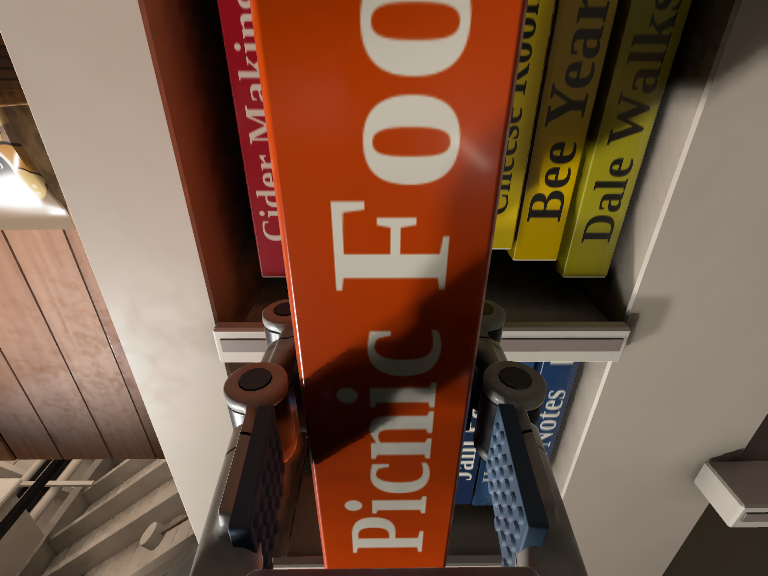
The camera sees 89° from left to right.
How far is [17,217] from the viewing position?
1.589 ft

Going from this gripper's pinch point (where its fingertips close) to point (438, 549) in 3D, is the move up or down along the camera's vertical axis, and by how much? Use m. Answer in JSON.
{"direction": "down", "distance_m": 0.062}

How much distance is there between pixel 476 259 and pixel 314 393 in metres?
0.043

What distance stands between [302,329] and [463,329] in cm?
3.0

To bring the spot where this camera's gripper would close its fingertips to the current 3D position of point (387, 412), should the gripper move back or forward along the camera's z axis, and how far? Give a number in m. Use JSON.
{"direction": "back", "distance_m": 0.056}

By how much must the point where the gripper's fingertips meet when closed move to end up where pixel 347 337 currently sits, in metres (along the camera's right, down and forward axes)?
(-0.007, -0.001, -0.065)

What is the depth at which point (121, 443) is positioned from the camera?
116.1 centimetres

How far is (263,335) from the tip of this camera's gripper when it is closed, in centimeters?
17.4

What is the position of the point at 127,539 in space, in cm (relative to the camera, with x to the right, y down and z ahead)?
(-175.6, 172.2, 267.6)

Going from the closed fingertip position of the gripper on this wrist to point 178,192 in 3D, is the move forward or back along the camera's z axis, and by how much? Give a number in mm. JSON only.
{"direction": "forward", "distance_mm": 109}

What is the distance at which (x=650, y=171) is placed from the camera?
0.270 m

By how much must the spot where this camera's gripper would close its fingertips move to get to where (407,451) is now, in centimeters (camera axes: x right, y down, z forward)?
(0.6, 2.7, -5.0)

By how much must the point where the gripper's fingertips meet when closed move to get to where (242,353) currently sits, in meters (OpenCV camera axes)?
(-0.107, 0.039, 0.155)

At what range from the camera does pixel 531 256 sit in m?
0.306

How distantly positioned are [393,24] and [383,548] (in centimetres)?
12.2

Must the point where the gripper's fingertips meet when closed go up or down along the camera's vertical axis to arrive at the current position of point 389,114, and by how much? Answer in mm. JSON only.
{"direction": "up", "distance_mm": 36}

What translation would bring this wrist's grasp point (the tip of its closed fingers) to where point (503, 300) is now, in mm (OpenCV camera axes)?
(105, 0, 204)

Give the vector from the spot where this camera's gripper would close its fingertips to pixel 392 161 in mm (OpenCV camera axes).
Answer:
(1, -30, -81)

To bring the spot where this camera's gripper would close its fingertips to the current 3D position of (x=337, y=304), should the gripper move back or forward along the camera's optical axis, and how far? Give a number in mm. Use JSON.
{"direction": "back", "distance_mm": 69}

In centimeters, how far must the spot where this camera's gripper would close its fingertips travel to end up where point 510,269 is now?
29.1
